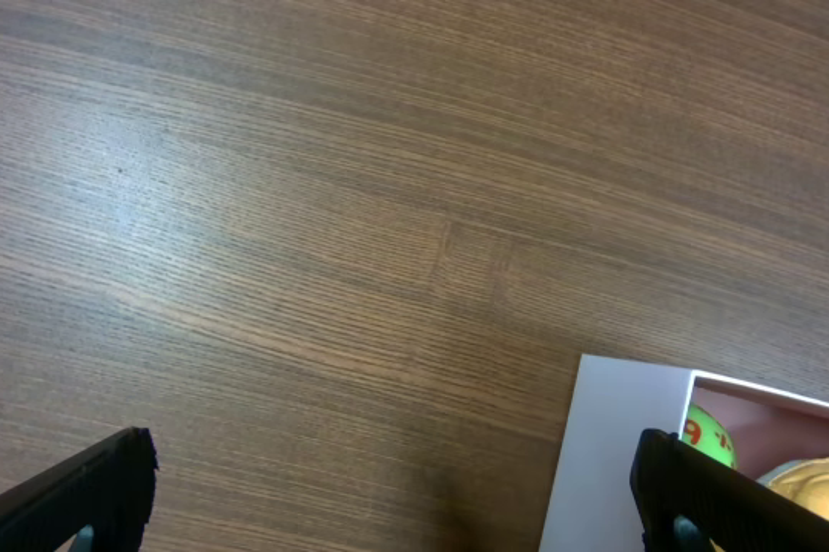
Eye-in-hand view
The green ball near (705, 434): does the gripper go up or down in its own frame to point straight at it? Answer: Down
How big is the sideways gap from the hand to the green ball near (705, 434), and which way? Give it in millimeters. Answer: Right 138 mm
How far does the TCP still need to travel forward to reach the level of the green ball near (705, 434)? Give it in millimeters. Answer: Approximately 97 mm
